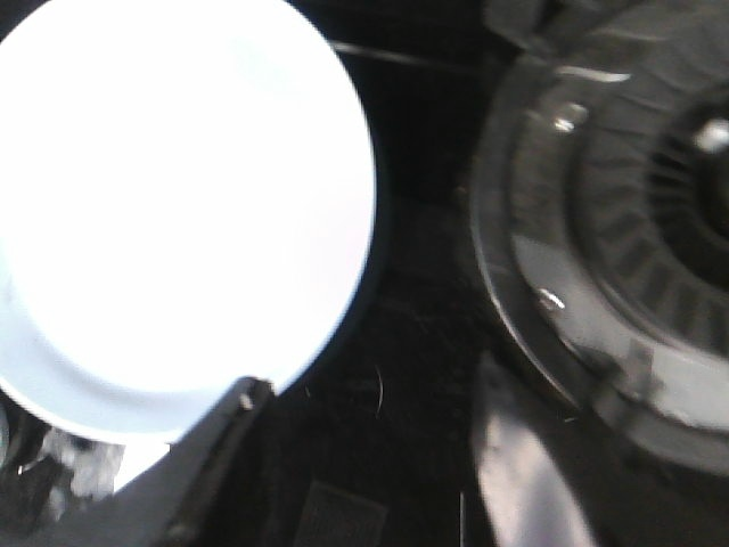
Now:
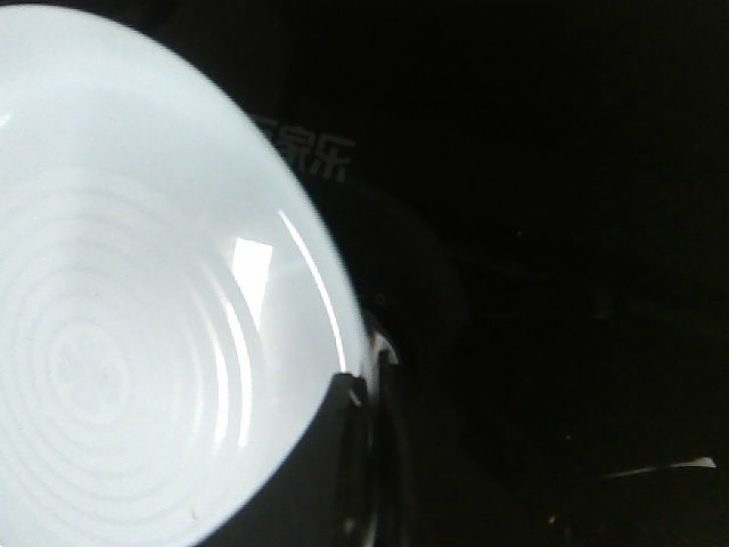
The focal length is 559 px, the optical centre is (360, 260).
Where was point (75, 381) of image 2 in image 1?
out of view
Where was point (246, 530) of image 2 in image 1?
on the gripper
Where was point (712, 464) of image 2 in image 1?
out of view
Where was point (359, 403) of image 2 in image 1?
on the gripper
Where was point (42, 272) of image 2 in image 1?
out of view
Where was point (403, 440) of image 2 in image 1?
on the gripper
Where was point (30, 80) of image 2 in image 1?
out of view
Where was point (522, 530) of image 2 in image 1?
on the gripper
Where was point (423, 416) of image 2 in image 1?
on the gripper
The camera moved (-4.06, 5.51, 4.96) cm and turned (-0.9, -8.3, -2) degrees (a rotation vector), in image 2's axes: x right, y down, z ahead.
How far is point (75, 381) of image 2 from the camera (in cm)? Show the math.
Match in image 1: out of view, so can't triangulate
Depth by eye ≈ 14.4 cm
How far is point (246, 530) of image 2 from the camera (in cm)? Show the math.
Match in image 1: it moves with the camera, so can't triangulate
Depth by eye ≈ 6.4 cm
